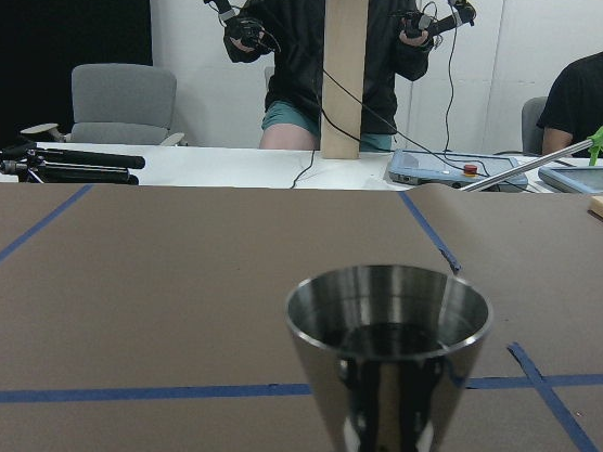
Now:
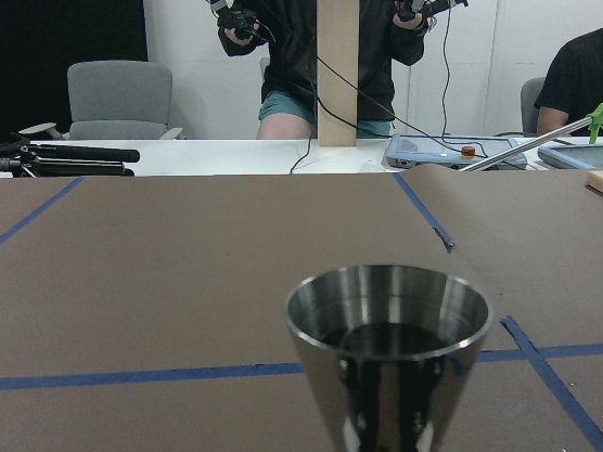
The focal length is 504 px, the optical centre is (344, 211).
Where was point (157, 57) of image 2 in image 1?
[161, 62]
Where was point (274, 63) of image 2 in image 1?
[279, 73]
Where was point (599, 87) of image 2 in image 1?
[600, 109]
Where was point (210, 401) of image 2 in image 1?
[225, 420]
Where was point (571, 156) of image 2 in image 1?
[571, 178]
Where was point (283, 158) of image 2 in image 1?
[286, 169]
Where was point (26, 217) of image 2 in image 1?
[36, 224]
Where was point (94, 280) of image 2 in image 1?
[106, 291]
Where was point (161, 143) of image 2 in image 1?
[164, 149]
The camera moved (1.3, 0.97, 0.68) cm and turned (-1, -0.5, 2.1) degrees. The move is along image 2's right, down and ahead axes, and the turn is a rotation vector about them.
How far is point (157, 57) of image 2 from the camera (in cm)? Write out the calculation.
Match in image 1: (161, 62)
Lens distortion: small
Corrected for the turn = (161, 62) rotated by (1, 0.5, -2.1) degrees = (160, 60)
Shift in x = 160 - 157 = 3 px, too small to triangulate
Depth by eye ≈ 232.4 cm
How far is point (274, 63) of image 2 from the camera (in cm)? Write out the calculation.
Match in image 1: (279, 73)
Lens distortion: small
Corrected for the turn = (279, 73) rotated by (1, 0.5, -2.1) degrees = (278, 66)
Shift in x = 278 - 274 = 4 px, too small to triangulate
Depth by eye ≈ 160.3 cm
